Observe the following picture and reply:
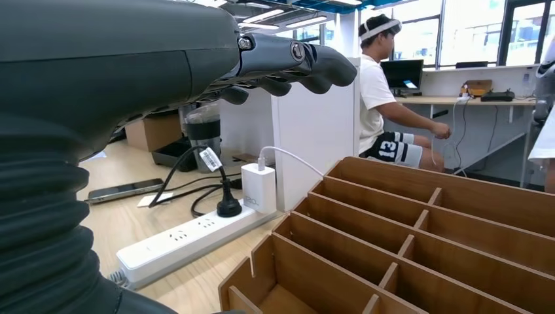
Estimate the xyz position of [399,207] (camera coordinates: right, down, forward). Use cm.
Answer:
(9.1, 3.6, 21.1)

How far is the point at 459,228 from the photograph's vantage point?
18.3cm

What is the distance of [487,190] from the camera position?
18.9 cm

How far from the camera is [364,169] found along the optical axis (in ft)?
0.833

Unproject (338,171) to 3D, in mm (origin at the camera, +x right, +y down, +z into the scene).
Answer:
(58, 11, 271)

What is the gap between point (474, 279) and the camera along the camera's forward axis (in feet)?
0.530

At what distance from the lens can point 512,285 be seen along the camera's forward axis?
14.9 cm

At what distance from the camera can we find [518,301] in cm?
14.8

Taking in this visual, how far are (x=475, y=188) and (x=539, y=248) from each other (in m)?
0.049

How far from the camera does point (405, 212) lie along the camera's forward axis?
0.683 ft

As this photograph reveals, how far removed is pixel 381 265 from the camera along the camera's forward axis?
0.597 feet

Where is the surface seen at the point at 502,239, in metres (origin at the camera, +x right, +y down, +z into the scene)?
(0.134, 0.048, 0.167)

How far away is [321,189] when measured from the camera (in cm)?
26.0
